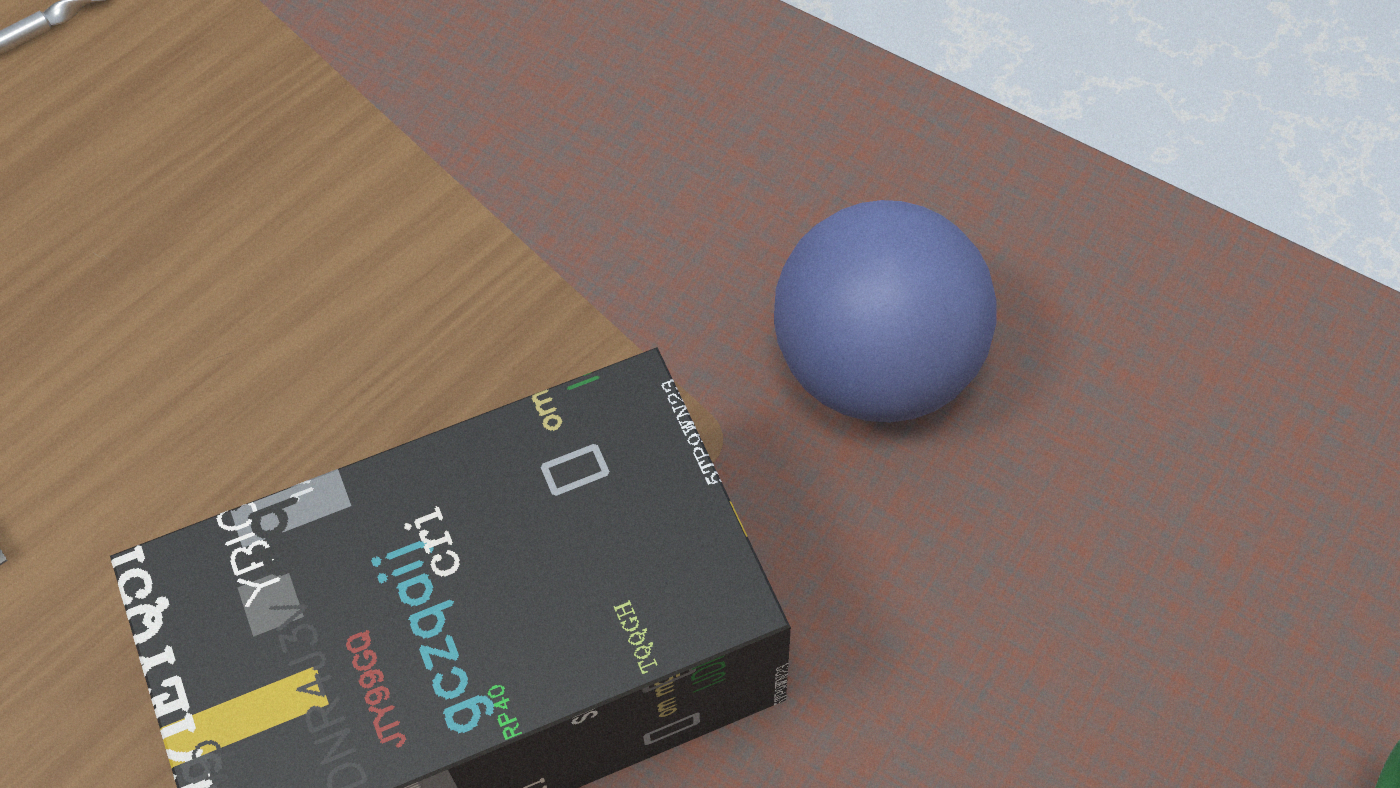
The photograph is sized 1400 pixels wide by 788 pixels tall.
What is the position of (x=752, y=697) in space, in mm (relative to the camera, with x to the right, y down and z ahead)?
(15, 85, 497)

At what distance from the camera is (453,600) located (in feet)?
1.519

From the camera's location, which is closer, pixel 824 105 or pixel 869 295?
pixel 869 295

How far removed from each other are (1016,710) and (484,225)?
0.768 ft

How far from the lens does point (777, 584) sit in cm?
53.0

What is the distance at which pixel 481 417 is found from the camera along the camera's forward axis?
0.488 m

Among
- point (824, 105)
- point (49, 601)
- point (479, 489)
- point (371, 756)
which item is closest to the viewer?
point (371, 756)

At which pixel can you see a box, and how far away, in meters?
(466, 606), 0.462 meters

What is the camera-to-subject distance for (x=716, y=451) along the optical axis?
0.551 meters

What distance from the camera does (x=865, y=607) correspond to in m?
0.526

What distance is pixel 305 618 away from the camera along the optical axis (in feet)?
1.514

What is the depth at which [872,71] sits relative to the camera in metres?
0.617

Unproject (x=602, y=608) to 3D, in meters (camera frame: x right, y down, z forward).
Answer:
(-0.025, 0.056, 0.461)

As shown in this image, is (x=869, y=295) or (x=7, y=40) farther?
(x=7, y=40)

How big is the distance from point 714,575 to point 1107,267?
0.194 m

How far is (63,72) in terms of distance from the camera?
24.60 inches

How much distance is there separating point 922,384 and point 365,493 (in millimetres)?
160

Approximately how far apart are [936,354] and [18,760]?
28.8cm
